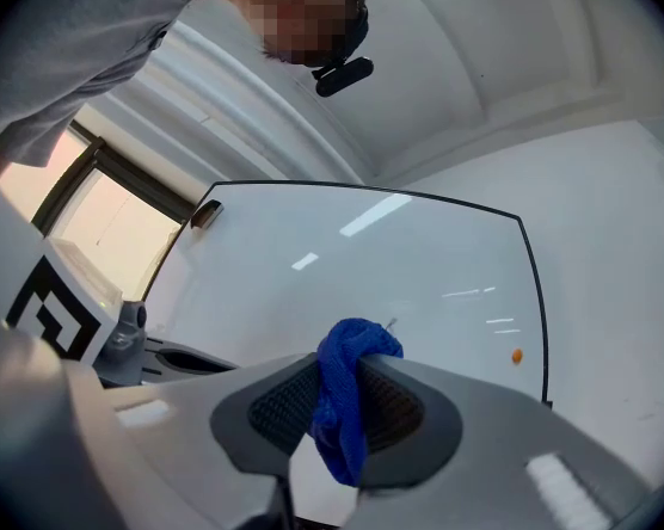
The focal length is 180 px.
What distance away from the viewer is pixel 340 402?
9.4cm

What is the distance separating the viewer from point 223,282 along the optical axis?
452 mm

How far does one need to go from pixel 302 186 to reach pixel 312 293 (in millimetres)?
389

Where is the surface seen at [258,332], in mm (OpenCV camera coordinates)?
(-168, 154, 384)

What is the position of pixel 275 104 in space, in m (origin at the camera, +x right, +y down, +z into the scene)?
(-0.242, -0.679, 0.597)

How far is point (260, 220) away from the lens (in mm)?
543

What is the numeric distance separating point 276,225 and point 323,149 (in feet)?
1.683

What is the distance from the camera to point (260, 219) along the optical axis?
1.793ft

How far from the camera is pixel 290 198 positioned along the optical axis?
57.5 cm

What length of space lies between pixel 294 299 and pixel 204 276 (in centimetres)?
29.4

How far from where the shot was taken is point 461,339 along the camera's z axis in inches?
13.00

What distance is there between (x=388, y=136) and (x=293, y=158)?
140.2 centimetres

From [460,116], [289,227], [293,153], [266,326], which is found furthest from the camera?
[460,116]

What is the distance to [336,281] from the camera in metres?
0.424

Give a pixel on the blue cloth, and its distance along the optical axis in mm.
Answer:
(344, 412), 92 mm

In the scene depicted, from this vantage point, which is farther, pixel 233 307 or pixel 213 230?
pixel 213 230

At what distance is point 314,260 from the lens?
455 mm

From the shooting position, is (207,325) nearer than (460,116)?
Yes
